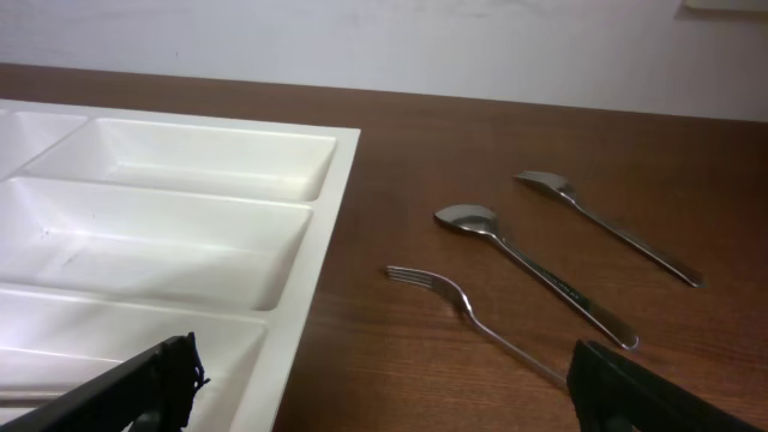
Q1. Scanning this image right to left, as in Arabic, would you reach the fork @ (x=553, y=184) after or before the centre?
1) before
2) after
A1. 1)

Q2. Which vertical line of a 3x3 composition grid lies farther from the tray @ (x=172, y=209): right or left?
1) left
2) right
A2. 2)

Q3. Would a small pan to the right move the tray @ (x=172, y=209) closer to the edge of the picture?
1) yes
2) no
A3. 1)

